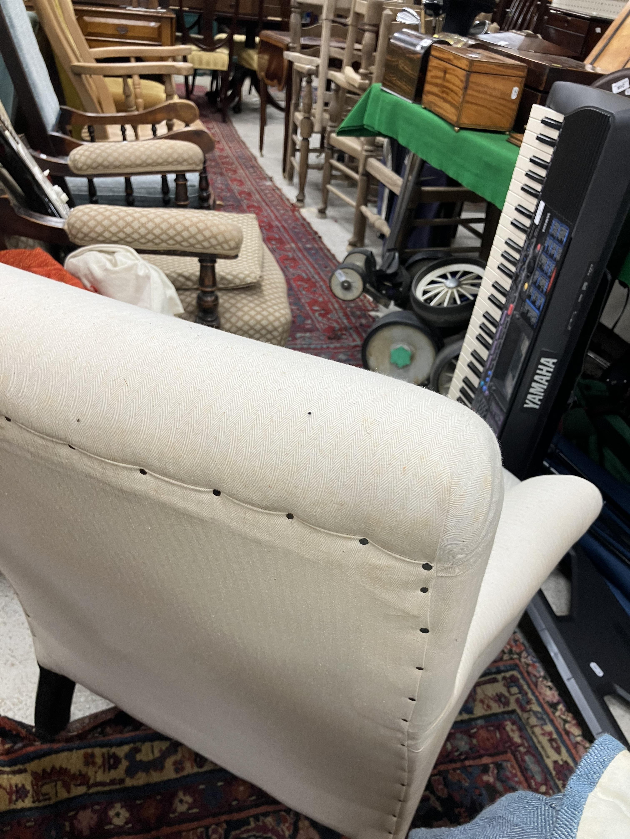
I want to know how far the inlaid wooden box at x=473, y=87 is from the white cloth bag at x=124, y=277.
approximately 1.11m
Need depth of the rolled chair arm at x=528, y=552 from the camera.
approximately 1.32m
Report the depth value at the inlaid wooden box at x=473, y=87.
approximately 2.21m
